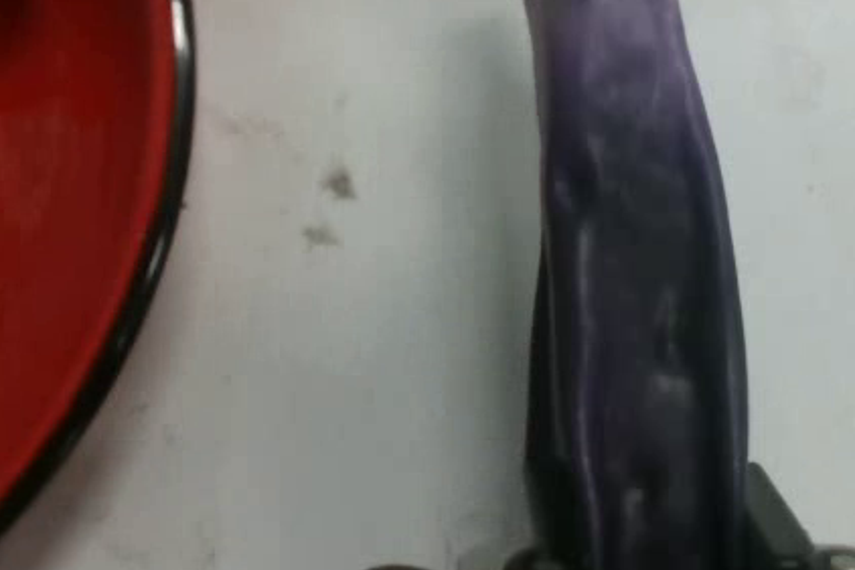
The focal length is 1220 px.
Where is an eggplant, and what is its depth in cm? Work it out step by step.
Position in the image: (637, 502)
Edge pixels: (543, 273), (733, 266)
Span in the image = √((733 − 543)² + (273 − 266)²) = 190 px
Real span ≈ 2.6 cm
Depth = focal length × real span / span in the image = 1220 × 2.6 / 190 = 16.7 cm
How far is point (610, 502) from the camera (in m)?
0.157
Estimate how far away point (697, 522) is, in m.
0.156
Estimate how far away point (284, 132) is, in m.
0.265
